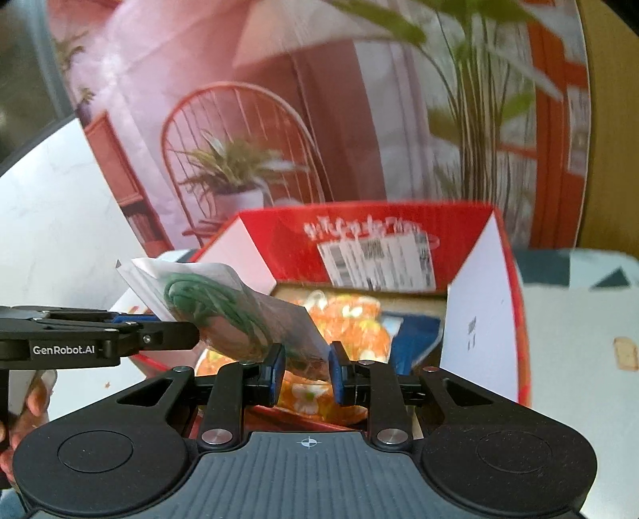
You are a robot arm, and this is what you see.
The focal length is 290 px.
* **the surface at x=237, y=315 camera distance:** 15.5 cm
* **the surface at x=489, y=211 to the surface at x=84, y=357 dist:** 32.7 cm
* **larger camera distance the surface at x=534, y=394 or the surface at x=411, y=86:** The surface at x=411, y=86
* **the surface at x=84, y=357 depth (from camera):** 11.3 cm
